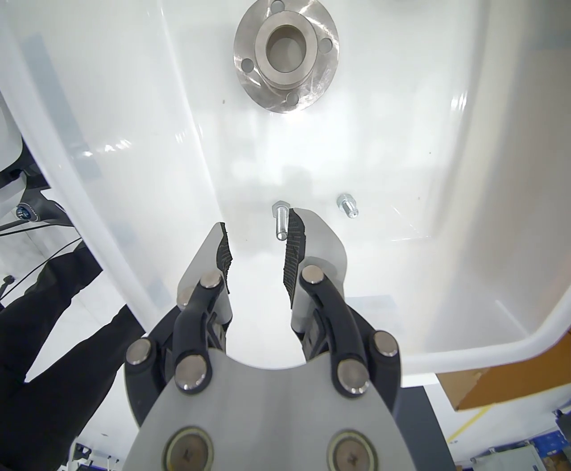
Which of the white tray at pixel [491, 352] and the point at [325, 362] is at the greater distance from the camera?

the white tray at pixel [491, 352]

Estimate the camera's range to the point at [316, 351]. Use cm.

7.3 cm

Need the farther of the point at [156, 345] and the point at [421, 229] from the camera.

the point at [421, 229]

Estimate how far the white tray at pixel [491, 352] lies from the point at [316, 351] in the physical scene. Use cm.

10.5 cm

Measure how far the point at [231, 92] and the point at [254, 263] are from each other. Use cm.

13.8 cm

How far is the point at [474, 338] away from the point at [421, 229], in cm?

9.0 cm

